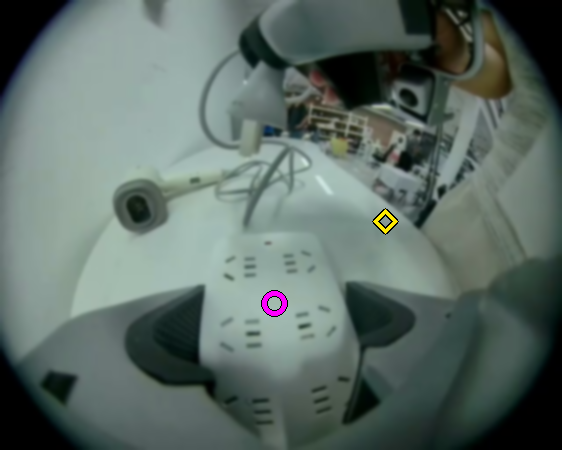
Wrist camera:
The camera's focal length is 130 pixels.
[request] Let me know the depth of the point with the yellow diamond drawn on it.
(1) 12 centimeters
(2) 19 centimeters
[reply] 2
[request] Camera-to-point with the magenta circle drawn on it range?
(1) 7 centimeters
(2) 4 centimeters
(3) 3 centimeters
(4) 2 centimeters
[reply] 1
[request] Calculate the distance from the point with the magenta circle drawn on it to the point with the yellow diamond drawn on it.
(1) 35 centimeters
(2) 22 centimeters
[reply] 2
